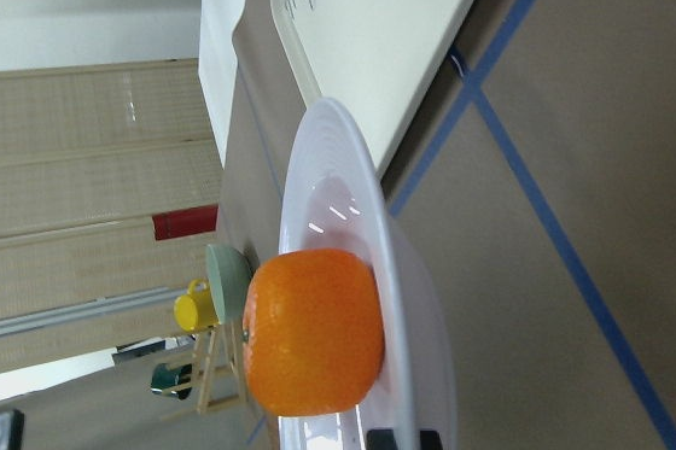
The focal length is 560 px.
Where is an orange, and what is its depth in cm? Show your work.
Location: (313, 334)
Endpoints: (310, 250), (315, 414)
Apparent size = √((315 − 310)² + (414 − 250)²) = 164 px
Physical size ≈ 6.1 cm
Distance = focal length × physical size / apparent size = 560 × 6.1 / 164 = 20.8 cm
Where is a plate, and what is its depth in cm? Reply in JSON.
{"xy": [332, 202], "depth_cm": 27.1}
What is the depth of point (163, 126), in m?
2.32
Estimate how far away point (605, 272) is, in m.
0.24
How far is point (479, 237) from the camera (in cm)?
31.8
